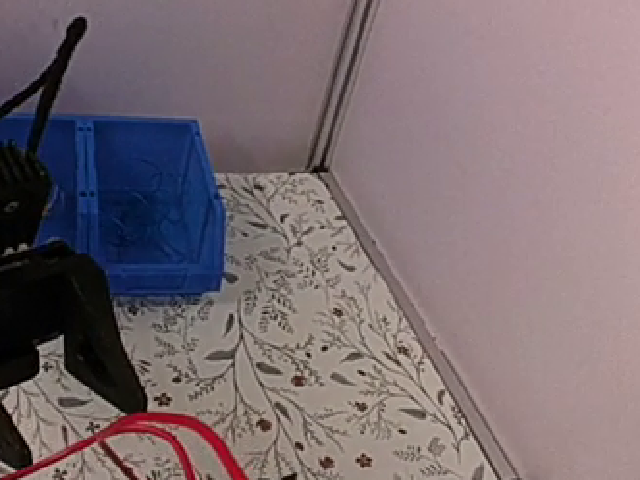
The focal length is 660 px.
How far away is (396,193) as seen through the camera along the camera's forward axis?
0.90m

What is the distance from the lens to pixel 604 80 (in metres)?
0.56

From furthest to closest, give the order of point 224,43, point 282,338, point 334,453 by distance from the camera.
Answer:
point 224,43, point 282,338, point 334,453

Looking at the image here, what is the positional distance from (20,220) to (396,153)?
0.68m

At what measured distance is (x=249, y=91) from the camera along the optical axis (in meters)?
0.97

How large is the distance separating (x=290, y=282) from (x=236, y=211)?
0.15 meters

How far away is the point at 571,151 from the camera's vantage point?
60.6 centimetres

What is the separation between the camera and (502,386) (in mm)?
713

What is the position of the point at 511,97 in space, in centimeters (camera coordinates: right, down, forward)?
(20.8, -15.0, 67.6)

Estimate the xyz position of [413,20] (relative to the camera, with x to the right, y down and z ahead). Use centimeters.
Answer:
(12.7, -28.7, 82.9)

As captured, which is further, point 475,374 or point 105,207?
point 105,207

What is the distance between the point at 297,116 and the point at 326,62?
0.10m

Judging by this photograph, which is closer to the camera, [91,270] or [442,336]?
[91,270]

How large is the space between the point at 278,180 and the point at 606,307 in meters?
0.56

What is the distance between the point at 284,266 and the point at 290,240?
5.5 centimetres

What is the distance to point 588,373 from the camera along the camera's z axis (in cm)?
59.8

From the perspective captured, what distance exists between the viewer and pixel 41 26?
0.78m

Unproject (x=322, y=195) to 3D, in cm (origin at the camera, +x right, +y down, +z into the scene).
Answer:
(0.4, -6.7, 99.9)

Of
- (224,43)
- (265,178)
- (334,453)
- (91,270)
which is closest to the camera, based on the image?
(91,270)

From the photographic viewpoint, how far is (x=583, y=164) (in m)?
0.59

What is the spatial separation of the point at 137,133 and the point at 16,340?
57.3 cm

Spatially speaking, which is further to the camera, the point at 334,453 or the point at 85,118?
the point at 85,118

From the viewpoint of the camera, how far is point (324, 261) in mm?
881
